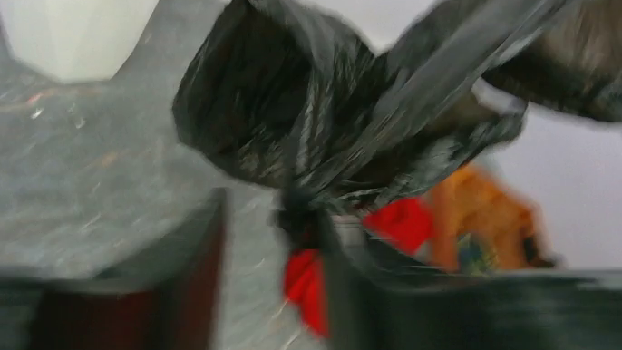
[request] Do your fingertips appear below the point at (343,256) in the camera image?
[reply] nope
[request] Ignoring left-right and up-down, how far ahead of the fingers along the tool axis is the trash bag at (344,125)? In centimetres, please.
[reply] 1.3
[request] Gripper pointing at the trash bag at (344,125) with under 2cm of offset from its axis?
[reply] nope
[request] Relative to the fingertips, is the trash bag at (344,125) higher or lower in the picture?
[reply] higher
